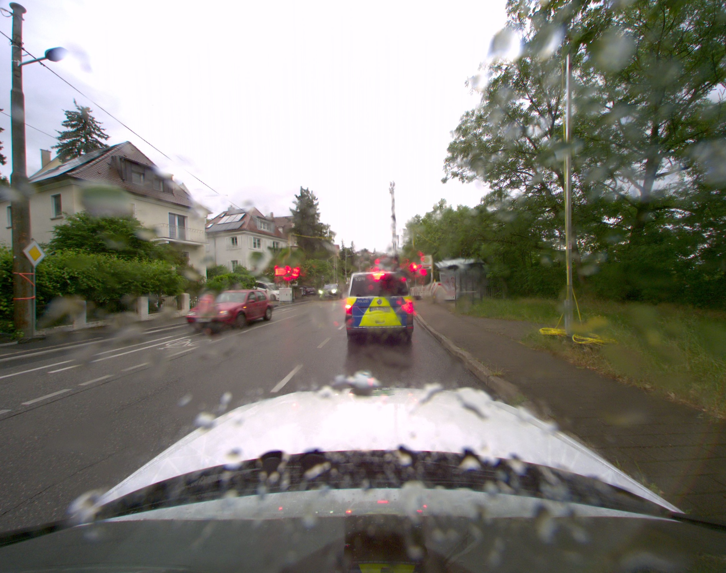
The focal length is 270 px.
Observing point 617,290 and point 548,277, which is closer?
point 617,290

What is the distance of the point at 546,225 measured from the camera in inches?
470

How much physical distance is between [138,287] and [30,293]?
3844mm

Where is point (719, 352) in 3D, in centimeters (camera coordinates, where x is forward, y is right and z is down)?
(398, 515, 98)

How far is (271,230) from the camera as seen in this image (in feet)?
130

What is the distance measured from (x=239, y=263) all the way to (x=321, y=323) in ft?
91.2

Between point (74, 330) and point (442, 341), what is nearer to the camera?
point (442, 341)

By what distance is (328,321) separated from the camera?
11.8m

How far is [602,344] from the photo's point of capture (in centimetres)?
422

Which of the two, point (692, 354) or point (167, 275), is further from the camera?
point (167, 275)

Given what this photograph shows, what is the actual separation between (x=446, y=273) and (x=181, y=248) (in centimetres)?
2126

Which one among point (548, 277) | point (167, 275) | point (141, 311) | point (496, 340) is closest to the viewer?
point (496, 340)

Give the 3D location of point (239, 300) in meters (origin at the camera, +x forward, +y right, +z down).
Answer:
(10.64, -5.04, 0.61)

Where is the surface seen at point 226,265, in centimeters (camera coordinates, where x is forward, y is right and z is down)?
(3529, -1840, -246)

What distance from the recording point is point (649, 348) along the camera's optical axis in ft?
13.6

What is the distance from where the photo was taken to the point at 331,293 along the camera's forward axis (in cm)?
2837

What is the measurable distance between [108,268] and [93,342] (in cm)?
440

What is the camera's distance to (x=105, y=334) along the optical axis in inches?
344

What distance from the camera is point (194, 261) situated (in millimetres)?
23435

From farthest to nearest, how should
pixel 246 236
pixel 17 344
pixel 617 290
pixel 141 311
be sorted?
pixel 246 236 → pixel 141 311 → pixel 617 290 → pixel 17 344

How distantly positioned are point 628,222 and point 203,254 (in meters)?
29.4

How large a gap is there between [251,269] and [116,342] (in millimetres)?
28862

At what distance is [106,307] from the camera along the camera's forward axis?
10.8 m
